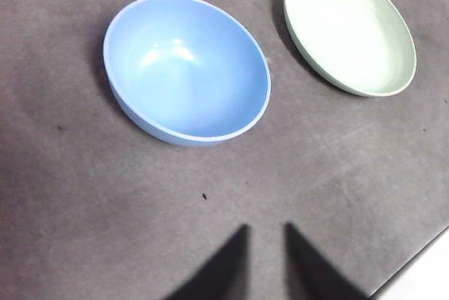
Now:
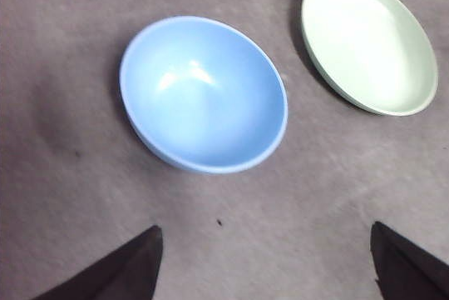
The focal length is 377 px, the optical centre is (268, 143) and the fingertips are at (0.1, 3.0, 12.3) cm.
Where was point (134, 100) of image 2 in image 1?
[118, 73]
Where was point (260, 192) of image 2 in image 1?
[245, 169]
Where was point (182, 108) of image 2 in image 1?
[166, 84]
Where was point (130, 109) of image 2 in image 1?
[114, 82]
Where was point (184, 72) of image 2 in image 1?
[167, 50]
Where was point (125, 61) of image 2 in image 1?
[109, 33]
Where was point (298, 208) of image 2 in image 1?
[282, 184]
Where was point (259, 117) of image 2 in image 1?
[243, 93]
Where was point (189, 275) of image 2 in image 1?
[174, 247]
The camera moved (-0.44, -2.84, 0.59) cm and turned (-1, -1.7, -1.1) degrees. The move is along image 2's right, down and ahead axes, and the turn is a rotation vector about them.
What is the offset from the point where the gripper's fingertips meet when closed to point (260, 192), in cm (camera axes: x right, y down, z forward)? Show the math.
Same point in image 1: (245, 169)
Lens distortion: small
Without the rotation = (245, 169) rotated by (1, 1.7, 1.1) degrees = (256, 162)
Shift in y = 162 - 192 = -30 px
Pixels from centre = 162 - 143 = 19 px
Depth = (focal length · move down - pixels from centre · move ahead) / shift = (377 · (-2.84) - 19 · 0.59) / (-30) = (-1070.68 - 11.21) / (-30) = -1081.89 / (-30) = 36.1 cm
Right of the camera = (x - centre x) · depth / focal length = (260 - 268) · 36.1 / 377 = -0.8 cm
Down from the camera = (y - centre y) · depth / focal length = (192 - 143) · 36.1 / 377 = 4.7 cm
From the fingertips = (right, down, depth) - fingertips = (-0.8, 4.7, 36.1) - (0.1, 3.0, 12.3) = (-0.9, 1.7, 23.8) cm
Between the fingers? no
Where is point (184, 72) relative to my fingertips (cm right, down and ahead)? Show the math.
Same point in image 1: (167, 50)
Lens distortion: small
Without the rotation = (167, 50) rotated by (1, 1.7, 1.1) degrees = (180, 42)
Shift in y = 42 - 72 = -30 px
Pixels from centre = 42 - 143 = -101 px
Depth = (focal length · move down - pixels from centre · move ahead) / shift = (377 · (-2.84) - (-101) · 0.59) / (-30) = (-1070.68 - (-59.59)) / (-30) = -1011.09 / (-30) = 33.7 cm
Right of the camera = (x - centre x) · depth / focal length = (184 - 268) · 33.7 / 377 = -7.5 cm
Down from the camera = (y - centre y) · depth / focal length = (72 - 143) · 33.7 / 377 = -6.3 cm
From the fingertips = (right, down, depth) - fingertips = (-7.5, -6.3, 33.7) - (0.1, 3.0, 12.3) = (-7.6, -9.3, 21.4) cm
Between the fingers? no
